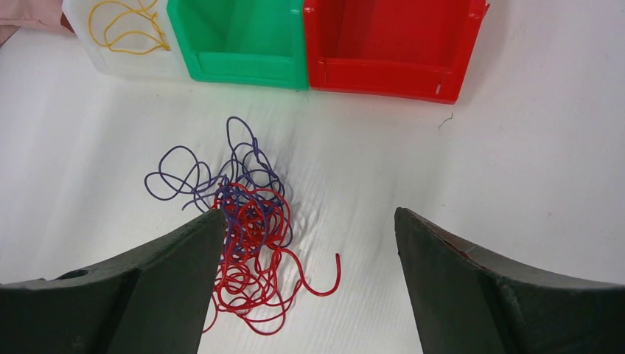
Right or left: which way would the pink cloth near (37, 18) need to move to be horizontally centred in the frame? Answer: right
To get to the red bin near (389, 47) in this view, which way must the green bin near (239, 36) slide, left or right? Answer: right
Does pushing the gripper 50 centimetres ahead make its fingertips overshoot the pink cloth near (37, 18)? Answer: yes
